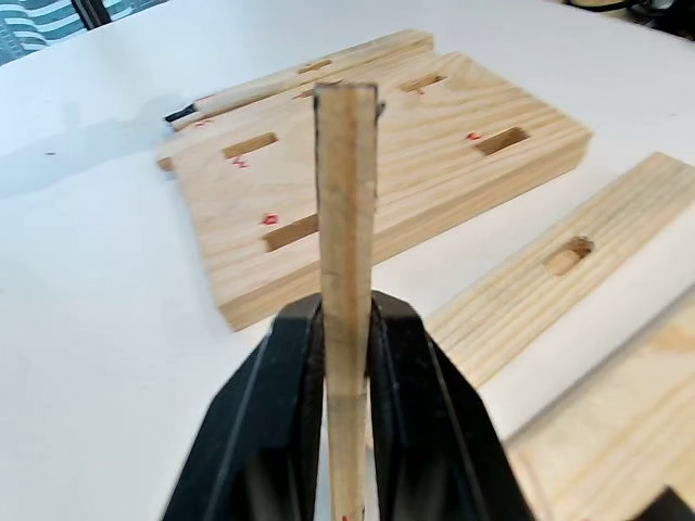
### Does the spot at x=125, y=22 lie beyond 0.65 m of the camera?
No.

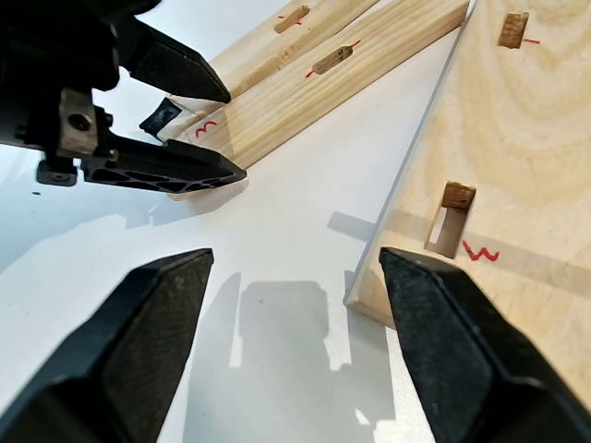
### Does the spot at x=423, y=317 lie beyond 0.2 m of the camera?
No.

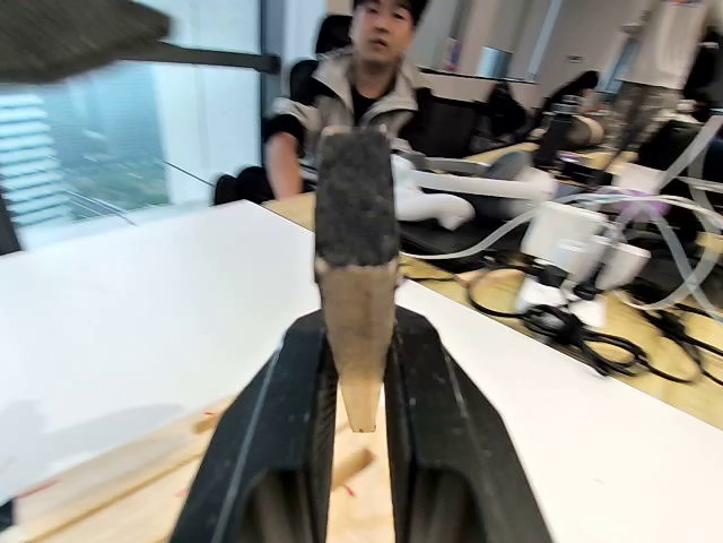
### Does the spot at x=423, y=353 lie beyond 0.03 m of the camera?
Yes.

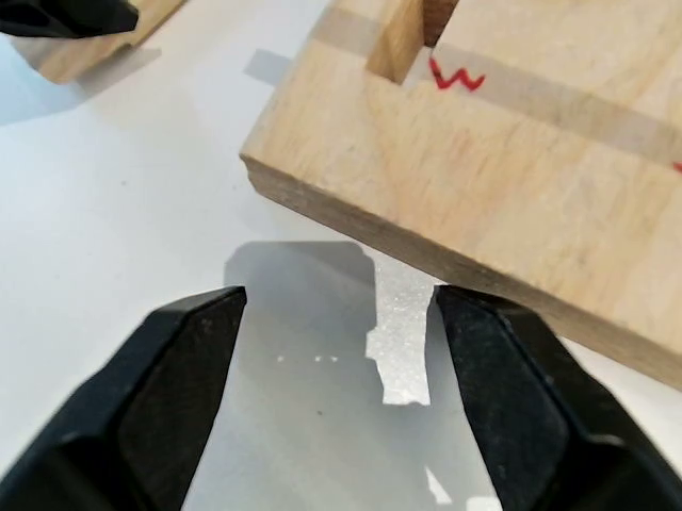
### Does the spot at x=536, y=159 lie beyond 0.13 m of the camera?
No.

